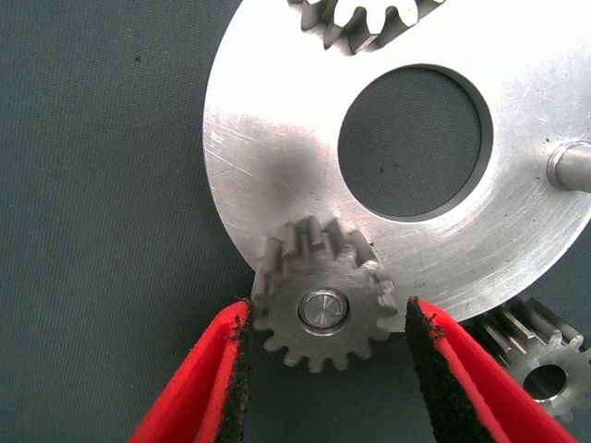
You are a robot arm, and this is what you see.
Prompt: Of the spot at <300, 416> and the carrier disc near <268, 167>, which one is farther from the camera?
Response: The spot at <300, 416>

Prompt: What's the z-distance of the bare pin near <572, 167> from the camera?
Response: 0.109 m

Prompt: Need depth of the spot at <271, 127> from the camera.
Response: 0.112 m

Prompt: If you stretched a string from the bare pin near <572, 167> straight to the carrier disc near <268, 167>, how long would it be?
Response: 0.095 m

